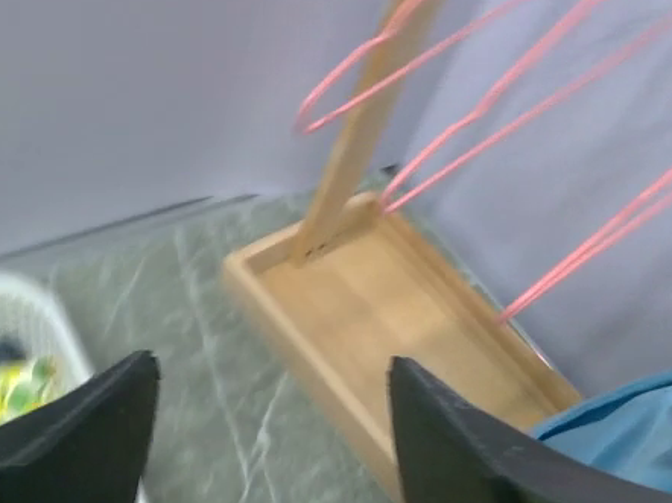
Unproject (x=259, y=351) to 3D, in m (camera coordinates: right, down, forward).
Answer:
(-0.083, 0.109, 0.635)

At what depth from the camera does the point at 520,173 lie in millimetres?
754

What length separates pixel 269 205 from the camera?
0.774 metres

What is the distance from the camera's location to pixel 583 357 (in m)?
0.761

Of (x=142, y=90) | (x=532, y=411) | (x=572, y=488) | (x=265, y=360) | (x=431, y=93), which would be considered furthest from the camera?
(x=431, y=93)

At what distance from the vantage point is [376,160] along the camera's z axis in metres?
0.872

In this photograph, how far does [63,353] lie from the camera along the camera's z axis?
0.494 m

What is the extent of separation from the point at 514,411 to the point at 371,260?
24.7 centimetres

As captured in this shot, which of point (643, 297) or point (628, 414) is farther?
point (643, 297)

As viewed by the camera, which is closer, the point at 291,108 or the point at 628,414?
the point at 628,414

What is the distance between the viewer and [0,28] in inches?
16.99

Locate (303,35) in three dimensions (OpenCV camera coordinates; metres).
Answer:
(-0.035, -0.222, 0.630)

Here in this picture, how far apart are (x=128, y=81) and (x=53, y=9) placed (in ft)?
0.326

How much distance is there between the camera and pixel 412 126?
2.811 ft

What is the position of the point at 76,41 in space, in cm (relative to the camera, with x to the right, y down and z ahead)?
(-21.0, -16.9, 47.9)

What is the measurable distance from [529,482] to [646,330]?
2.297 ft

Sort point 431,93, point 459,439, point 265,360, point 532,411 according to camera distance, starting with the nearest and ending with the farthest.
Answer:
point 459,439, point 265,360, point 532,411, point 431,93

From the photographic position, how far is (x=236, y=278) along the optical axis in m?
0.633

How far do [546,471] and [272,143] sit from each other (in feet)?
2.255

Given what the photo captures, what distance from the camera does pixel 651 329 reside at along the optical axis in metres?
0.682

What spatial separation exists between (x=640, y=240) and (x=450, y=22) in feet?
1.067

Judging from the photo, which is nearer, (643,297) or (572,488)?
(572,488)

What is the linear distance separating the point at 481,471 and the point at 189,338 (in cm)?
57.4
